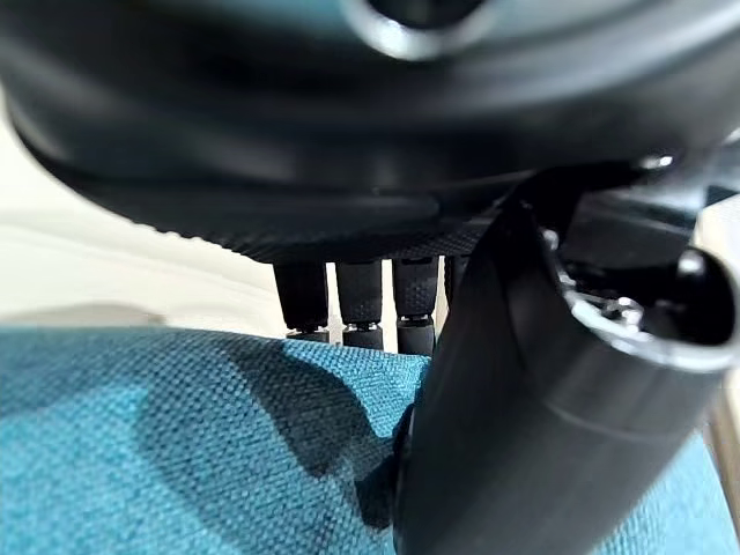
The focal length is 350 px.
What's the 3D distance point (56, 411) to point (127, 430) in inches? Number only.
0.5
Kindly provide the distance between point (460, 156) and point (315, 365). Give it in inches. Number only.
2.3
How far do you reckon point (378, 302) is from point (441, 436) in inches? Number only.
3.1
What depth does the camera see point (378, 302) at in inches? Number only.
5.4
